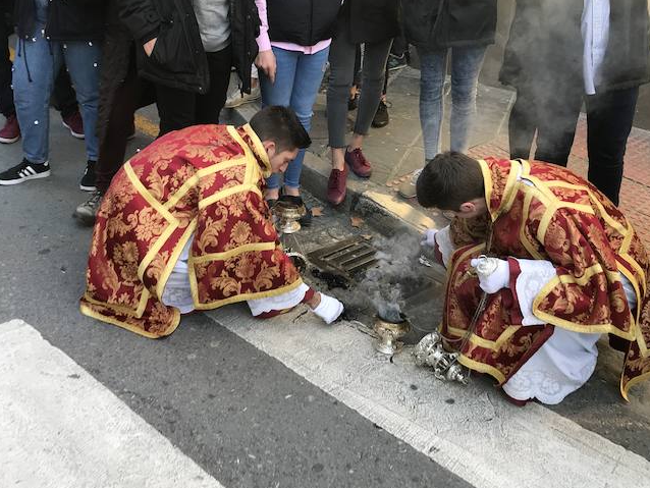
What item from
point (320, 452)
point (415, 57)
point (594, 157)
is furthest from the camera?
point (415, 57)

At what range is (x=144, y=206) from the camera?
293 centimetres

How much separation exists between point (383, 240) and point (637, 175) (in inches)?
76.8

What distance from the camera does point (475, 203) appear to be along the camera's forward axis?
2689 mm

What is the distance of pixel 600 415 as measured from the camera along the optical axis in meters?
2.73

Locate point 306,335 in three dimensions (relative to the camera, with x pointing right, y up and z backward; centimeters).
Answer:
(-8, -41, -309)

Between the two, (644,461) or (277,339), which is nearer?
(644,461)

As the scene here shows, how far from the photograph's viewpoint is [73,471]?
232cm

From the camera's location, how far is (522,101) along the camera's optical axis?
384 centimetres

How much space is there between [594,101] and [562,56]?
0.31m

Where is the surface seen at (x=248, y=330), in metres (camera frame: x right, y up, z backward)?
(-0.34, -0.38, -3.10)

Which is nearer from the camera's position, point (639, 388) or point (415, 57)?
point (639, 388)

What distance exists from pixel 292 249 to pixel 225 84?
1008 millimetres

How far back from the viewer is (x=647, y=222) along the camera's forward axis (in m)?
4.09

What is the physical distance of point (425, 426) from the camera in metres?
2.59

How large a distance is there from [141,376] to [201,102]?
1.74 m

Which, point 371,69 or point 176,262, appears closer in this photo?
point 176,262

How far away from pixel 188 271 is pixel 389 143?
8.03ft

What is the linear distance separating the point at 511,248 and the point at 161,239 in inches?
56.6

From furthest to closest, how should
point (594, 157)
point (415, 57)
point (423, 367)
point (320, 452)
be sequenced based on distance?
point (415, 57)
point (594, 157)
point (423, 367)
point (320, 452)

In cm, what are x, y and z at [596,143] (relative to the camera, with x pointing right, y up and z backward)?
(141, 52, -355)

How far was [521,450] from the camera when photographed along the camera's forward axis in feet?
8.22

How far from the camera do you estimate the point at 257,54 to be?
3711 mm
